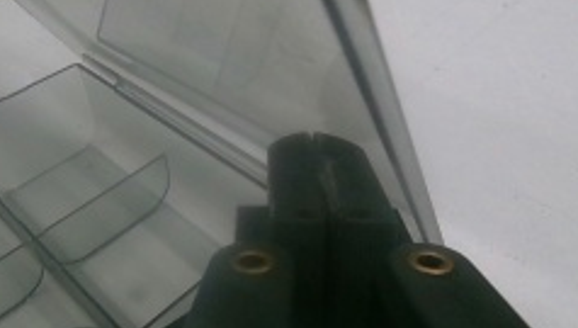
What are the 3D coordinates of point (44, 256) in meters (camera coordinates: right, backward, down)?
(-0.086, -0.180, 0.032)

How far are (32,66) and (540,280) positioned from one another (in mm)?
288

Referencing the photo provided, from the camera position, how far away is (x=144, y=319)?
0.184m

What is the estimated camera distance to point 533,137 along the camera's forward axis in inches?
10.05

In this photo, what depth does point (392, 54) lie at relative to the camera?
0.311 metres

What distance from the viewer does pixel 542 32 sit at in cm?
32.8

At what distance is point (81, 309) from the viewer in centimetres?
18.5

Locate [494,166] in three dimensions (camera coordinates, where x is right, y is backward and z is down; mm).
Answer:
(92, -241, 1)

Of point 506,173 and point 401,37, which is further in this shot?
point 401,37

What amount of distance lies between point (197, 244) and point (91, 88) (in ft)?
0.280

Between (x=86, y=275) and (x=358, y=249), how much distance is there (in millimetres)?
151

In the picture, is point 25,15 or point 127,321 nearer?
point 127,321

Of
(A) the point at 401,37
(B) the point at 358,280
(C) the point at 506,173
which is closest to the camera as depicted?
(B) the point at 358,280

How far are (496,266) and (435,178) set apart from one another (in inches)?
1.92

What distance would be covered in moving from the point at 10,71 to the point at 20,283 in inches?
6.69

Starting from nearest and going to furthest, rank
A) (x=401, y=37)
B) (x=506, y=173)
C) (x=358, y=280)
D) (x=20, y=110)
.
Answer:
1. (x=358, y=280)
2. (x=20, y=110)
3. (x=506, y=173)
4. (x=401, y=37)

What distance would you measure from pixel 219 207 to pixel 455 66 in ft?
0.555

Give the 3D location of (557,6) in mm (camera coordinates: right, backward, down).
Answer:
(177, -353, -104)

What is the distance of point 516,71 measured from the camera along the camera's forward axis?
0.297 m

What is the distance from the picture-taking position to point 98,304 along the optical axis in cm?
18.4

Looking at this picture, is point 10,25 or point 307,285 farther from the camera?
point 10,25

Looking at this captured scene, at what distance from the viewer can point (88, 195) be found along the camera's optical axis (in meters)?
0.228

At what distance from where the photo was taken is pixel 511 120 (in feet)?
0.872
